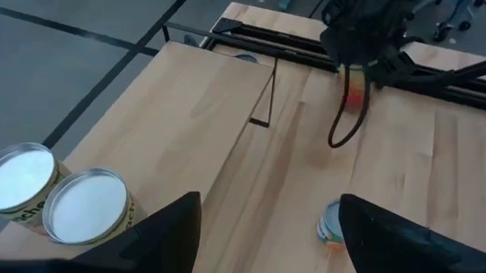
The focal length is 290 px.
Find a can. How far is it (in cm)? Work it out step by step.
Position in the image: (18, 175)
Opposite edges: (4, 217), (37, 143)
Span in the image = √((37 - 4)² + (217 - 143)²) = 81 px
True span ≈ 6.9 cm
Distance = focal length · true span / span in the image = 290 · 6.9 / 81 = 24.7 cm
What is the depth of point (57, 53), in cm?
200.1
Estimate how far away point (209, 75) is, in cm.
46.0
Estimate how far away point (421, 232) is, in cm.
7.5
